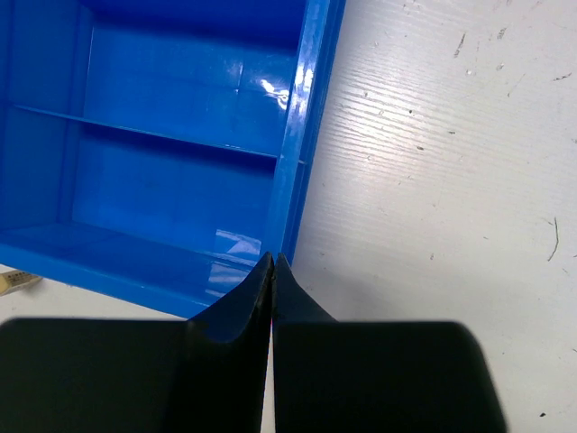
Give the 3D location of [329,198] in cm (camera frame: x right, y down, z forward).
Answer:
(2.8, -1.7, 24.8)

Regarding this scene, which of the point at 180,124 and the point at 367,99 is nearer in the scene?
the point at 367,99

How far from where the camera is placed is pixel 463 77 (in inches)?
8.82

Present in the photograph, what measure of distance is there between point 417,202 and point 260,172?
0.110m

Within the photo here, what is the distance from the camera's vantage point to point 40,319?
0.034m

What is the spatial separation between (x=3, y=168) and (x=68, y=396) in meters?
0.253

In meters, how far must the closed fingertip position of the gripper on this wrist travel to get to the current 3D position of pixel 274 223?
0.023

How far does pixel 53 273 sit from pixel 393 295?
0.701ft

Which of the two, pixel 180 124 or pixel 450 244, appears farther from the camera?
pixel 180 124

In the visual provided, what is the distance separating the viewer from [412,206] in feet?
0.781

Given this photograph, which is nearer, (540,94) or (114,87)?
(540,94)

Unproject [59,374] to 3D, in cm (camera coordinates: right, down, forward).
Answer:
(-2.0, 1.3, 3.0)

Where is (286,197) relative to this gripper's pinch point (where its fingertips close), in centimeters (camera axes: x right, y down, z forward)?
(0.5, -2.8, 1.4)

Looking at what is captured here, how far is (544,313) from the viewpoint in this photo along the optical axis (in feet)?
0.754

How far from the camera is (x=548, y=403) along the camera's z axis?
235 mm

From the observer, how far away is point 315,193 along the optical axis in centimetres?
24.9

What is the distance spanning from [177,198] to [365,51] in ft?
0.553

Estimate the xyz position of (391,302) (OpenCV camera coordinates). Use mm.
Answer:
(72, 57, 247)

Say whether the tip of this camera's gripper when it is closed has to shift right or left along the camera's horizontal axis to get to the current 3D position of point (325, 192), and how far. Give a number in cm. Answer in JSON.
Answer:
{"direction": "right", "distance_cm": 3.2}

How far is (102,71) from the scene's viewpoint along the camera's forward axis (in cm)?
26.5

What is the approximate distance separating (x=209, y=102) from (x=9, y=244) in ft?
0.506

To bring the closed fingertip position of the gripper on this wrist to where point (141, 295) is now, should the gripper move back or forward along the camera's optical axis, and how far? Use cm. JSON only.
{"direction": "forward", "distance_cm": 4.0}

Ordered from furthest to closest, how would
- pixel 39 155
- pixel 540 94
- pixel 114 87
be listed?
pixel 114 87 > pixel 39 155 > pixel 540 94

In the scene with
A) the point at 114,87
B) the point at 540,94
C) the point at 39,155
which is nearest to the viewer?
the point at 540,94

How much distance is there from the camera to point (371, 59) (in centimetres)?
23.3

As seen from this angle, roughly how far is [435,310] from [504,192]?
0.297 feet

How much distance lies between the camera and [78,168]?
10.92 inches
